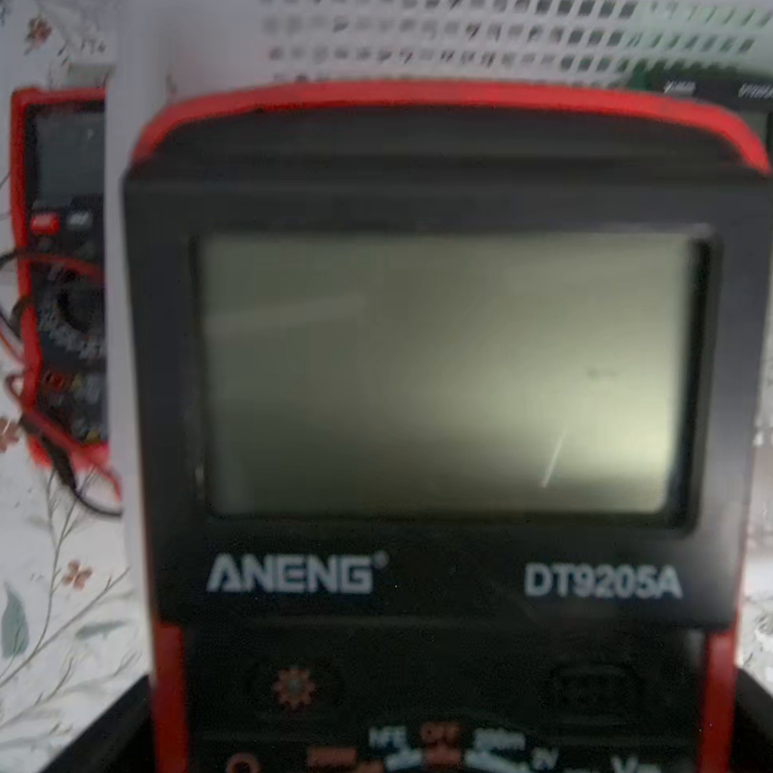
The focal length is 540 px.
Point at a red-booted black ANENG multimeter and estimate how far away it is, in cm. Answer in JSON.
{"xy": [447, 279], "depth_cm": 5.9}
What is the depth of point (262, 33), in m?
0.237
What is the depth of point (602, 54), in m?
0.267
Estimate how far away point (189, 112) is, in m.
0.062
